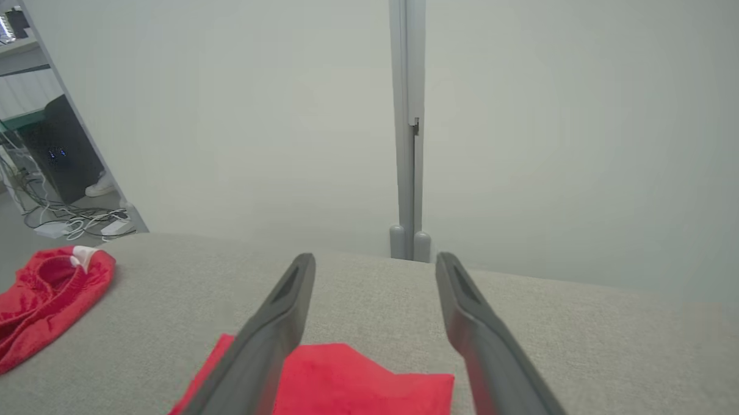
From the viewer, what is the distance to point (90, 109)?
894mm

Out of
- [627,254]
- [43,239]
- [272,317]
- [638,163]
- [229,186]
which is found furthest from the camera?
[43,239]

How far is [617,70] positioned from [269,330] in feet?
2.024

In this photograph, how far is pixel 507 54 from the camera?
20.06 inches

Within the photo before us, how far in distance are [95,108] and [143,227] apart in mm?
418

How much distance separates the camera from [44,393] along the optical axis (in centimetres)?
27.2

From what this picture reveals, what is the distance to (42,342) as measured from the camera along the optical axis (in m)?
0.322

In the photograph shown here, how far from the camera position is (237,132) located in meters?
0.769

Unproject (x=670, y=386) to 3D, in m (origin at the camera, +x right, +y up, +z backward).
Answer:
(0.267, -0.157, -0.239)

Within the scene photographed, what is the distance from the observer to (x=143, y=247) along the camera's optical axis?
53.2cm

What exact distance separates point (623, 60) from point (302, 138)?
60.5 centimetres

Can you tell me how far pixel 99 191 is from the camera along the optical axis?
5.670ft

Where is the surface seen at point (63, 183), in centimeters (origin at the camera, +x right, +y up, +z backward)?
(-173.2, 13.8, -165.8)

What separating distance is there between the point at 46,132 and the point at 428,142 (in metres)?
2.089

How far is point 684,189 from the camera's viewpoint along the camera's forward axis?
1.635 feet

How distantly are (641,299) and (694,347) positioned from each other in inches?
2.83

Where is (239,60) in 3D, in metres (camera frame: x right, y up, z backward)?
(-0.282, 0.320, -0.677)

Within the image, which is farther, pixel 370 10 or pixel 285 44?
pixel 285 44

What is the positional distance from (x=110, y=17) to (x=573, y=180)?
1.090 m

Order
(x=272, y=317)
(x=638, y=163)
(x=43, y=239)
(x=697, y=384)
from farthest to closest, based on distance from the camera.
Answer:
(x=43, y=239) > (x=638, y=163) > (x=697, y=384) > (x=272, y=317)

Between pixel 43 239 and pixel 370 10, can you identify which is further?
pixel 43 239

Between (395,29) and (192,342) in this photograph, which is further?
(395,29)

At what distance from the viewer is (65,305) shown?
375mm
